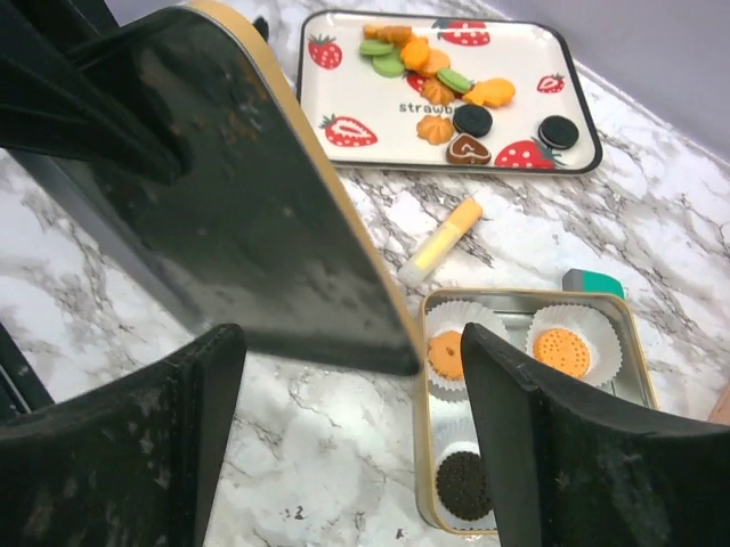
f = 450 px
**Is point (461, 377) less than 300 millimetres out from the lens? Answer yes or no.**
No.

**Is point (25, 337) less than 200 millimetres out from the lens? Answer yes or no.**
No.

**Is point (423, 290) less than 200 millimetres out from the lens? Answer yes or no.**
No.

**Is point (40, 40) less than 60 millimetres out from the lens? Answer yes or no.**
No.

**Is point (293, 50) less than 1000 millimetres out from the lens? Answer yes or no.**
Yes.

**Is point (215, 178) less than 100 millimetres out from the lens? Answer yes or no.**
No.

